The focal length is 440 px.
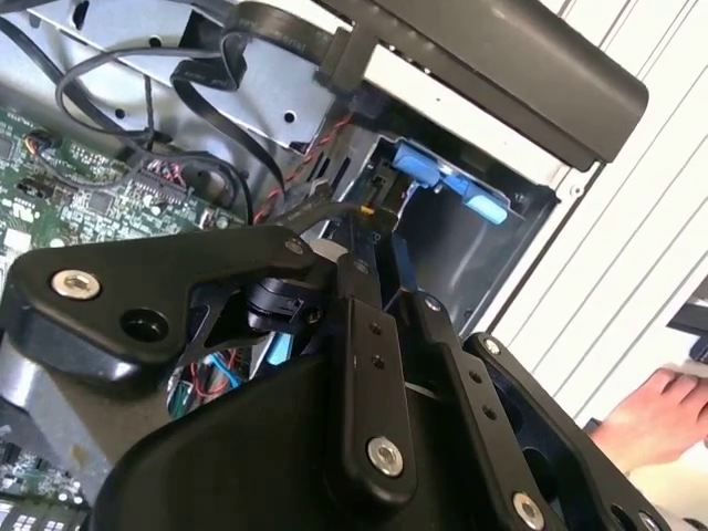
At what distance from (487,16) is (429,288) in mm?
125

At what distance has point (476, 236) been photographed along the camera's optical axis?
20.5cm

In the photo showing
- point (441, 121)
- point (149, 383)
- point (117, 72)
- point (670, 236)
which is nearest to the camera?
point (149, 383)

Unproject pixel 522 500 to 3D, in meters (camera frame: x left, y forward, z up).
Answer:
(-0.026, 0.067, -0.036)

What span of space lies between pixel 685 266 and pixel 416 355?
1.294 feet

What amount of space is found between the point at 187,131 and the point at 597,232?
1.052 feet

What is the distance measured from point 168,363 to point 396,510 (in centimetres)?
4.0

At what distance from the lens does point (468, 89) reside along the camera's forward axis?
0.447 ft

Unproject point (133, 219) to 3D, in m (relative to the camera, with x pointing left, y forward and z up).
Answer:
(0.140, 0.279, 0.028)

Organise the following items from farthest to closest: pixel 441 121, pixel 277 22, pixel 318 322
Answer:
1. pixel 441 121
2. pixel 318 322
3. pixel 277 22

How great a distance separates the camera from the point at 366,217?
0.16 meters

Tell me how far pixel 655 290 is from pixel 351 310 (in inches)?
15.74

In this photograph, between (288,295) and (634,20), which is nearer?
(288,295)

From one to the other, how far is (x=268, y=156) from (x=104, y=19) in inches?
3.24

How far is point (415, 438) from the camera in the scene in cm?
8.1

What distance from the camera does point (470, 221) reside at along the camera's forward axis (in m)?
0.21

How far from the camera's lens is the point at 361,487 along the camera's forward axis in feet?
0.20

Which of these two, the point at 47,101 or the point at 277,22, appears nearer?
the point at 277,22

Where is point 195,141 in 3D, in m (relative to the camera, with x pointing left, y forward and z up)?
(0.100, 0.278, 0.078)

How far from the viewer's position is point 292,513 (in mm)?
60

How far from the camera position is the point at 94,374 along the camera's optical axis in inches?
2.53

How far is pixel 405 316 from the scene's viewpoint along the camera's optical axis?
12.2 cm
